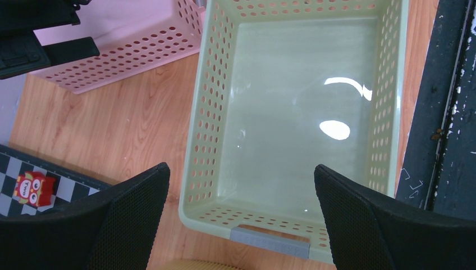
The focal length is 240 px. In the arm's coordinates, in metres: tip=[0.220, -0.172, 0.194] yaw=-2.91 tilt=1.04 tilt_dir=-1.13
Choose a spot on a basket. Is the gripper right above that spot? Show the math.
Basket: pixel (298, 97)
Going straight down, the gripper lands at: (289, 169)
Gap right in the image ≈ 0.014 m
Gap up in the image ≈ 0.096 m
Image right, in the arm's axes = (cos(yaw), sin(yaw)) = (cos(-2.91), sin(-2.91)) = (-0.973, -0.230)
Image up, in the arm's axes = (-sin(yaw), cos(yaw)) = (0.230, -0.973)
Move = gap right · image right + gap up · image up = 0.014 · (-0.973, -0.230) + 0.096 · (0.230, -0.973) = (0.008, -0.097) m
Target = tip + move = (0.220, -0.172) + (0.008, -0.097) = (0.228, -0.269) m
Distance to move = √(0.008² + (-0.097)²) = 0.097 m
Lined up (within 0.02 m)? 0.097 ≥ 0.02, so no
